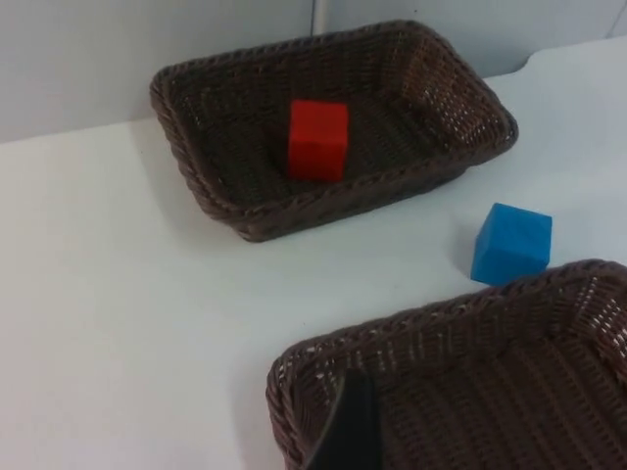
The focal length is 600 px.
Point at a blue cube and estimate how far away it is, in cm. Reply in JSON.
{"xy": [512, 249], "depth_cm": 47.8}
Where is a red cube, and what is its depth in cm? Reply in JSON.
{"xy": [318, 127], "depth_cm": 50.8}
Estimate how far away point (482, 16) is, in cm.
64.8
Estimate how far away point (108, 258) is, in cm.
49.5
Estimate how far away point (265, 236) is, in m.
0.506
